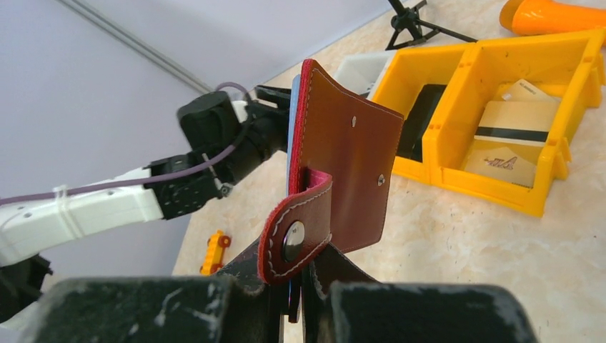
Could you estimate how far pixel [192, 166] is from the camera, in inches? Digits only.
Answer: 15.2
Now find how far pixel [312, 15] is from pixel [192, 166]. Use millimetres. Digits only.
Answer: 547
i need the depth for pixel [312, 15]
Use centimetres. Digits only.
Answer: 74.9
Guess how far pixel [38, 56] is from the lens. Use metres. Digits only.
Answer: 0.764
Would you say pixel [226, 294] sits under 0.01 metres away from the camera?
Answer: no
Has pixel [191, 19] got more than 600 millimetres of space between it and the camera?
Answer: yes
